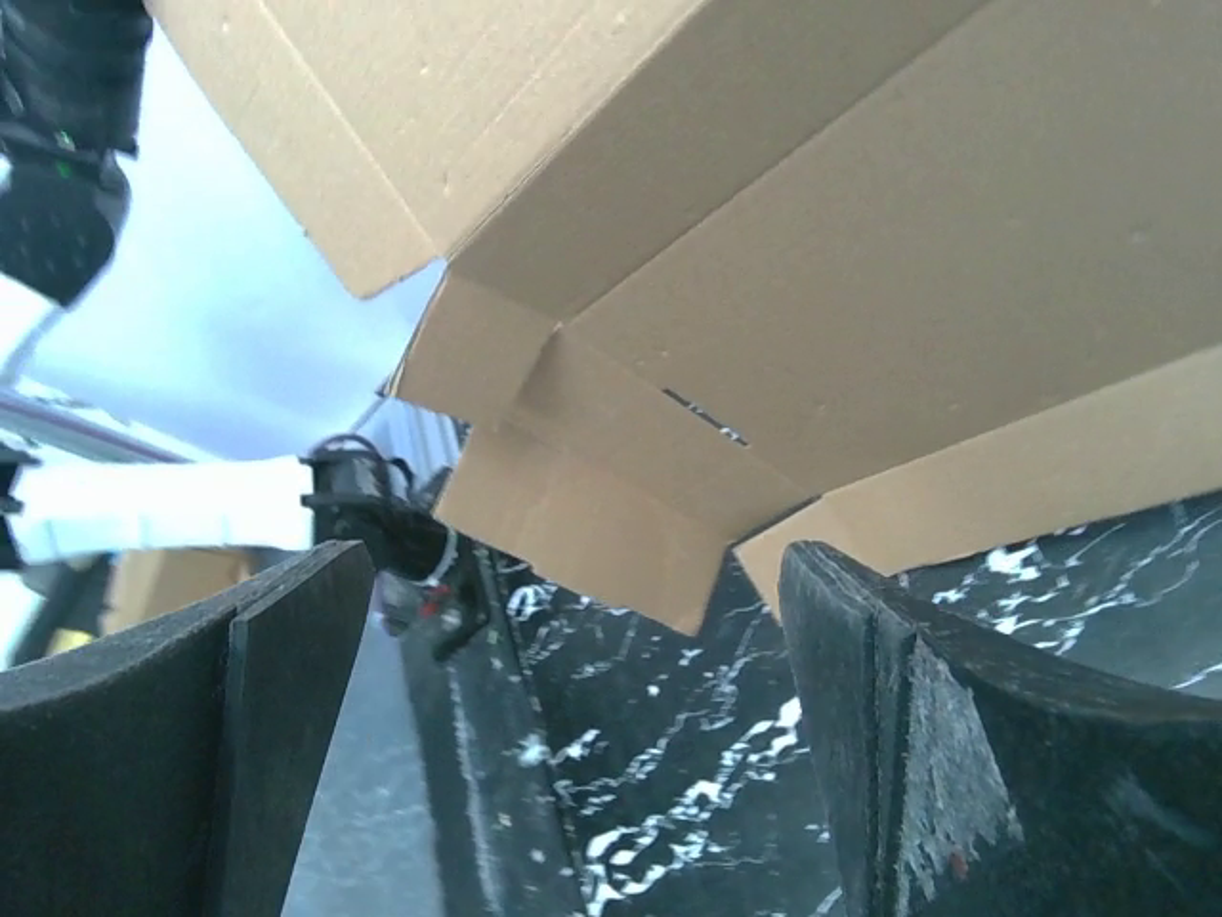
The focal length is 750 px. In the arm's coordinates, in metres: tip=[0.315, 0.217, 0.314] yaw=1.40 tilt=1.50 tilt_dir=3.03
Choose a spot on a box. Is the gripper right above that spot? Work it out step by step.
Box: pixel (854, 276)
Going straight down, the gripper lands at: (996, 781)
Offset right in the image ≈ 0.042 m (as if seen from straight overhead; perspective puts the point's pixel left of the landing spot)
Offset up in the image ≈ 0.147 m
Image right, in the arm's axes = (cos(yaw), sin(yaw)) = (cos(1.40), sin(1.40)) = (0.170, 0.985)
Image up, in the arm's axes = (-sin(yaw), cos(yaw)) = (-0.985, 0.170)
Move = offset right × image right + offset up × image up = 0.042 × (0.170, 0.985) + 0.147 × (-0.985, 0.170) = (-0.138, 0.066) m
Goal = tip + move = (0.315, 0.217) + (-0.138, 0.066) = (0.177, 0.283) m
Length of the move = √((-0.138)² + 0.066²) = 0.153 m
Lined up (within 0.02 m)? 0.153 ≥ 0.02, so no
